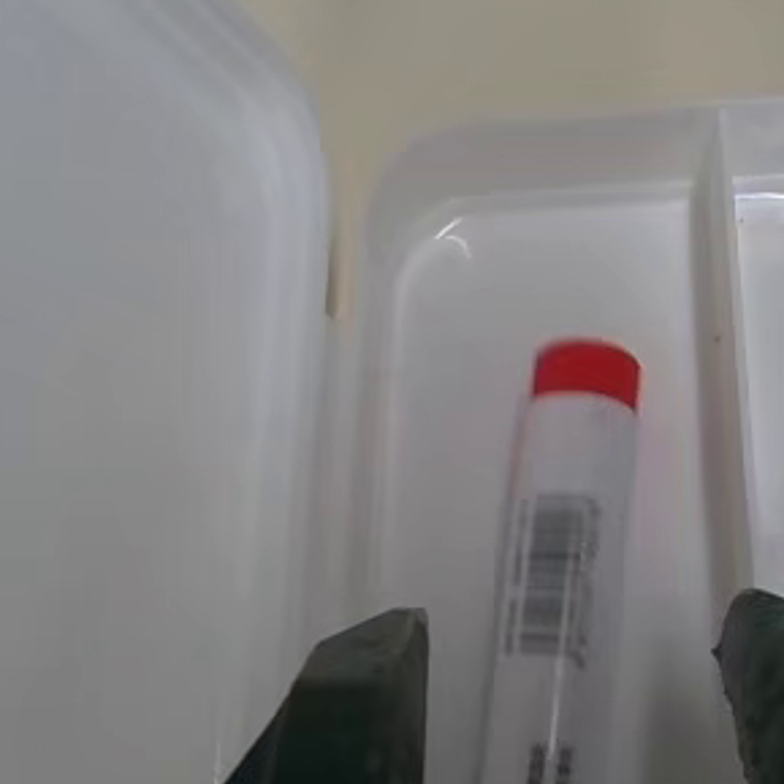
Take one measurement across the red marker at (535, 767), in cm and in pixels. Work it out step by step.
Actual size ≈ 1.3 cm
Endpoints: (481, 762), (597, 773)
Apparent size = √((597 - 481)² + (773 - 762)²) = 117 px
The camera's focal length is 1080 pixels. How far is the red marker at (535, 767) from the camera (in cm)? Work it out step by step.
Distance = focal length × actual size / apparent size = 1080 × 1.3 / 117 = 12.0 cm
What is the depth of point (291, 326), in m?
0.137
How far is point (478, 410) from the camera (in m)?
0.141
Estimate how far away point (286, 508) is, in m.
0.130
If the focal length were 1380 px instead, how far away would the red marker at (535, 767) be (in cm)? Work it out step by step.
Distance = focal length × actual size / apparent size = 1380 × 1.3 / 117 = 15.3 cm
